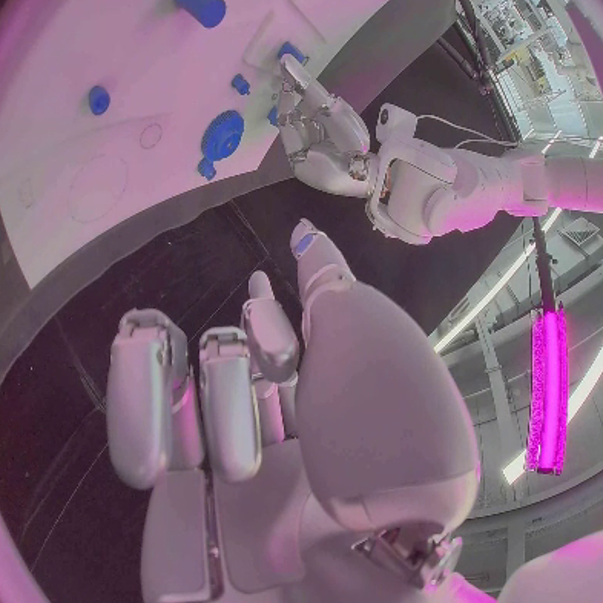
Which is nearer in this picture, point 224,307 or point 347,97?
point 347,97

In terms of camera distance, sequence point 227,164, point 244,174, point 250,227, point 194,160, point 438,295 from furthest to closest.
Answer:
point 438,295 → point 250,227 → point 244,174 → point 227,164 → point 194,160

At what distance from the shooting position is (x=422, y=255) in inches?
41.41

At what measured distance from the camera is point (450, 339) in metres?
2.10

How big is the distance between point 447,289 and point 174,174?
1.39m

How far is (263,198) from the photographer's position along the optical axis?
92.1 cm

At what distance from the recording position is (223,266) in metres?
0.81

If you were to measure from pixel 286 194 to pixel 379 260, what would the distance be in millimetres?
571

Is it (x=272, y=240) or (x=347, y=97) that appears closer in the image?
(x=347, y=97)

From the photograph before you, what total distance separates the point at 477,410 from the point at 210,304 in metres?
3.20

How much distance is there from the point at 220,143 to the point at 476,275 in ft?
4.92

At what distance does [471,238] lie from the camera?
3.245 feet

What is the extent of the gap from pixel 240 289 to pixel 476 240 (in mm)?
1381

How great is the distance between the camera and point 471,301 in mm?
2298

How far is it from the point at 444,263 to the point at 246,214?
1118 millimetres

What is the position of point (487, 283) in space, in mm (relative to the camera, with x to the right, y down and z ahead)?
(2679, -254, 2243)

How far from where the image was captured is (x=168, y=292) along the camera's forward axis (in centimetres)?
66.4

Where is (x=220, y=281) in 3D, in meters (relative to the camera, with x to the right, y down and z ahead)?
(-0.326, -0.066, 0.797)

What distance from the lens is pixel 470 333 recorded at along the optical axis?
234.7 centimetres

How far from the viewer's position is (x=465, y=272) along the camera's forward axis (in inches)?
41.59

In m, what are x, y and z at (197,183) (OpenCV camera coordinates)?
(-0.158, -0.142, 0.273)

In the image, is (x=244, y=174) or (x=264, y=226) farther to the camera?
(x=264, y=226)

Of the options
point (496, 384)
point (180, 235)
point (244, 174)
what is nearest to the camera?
point (244, 174)
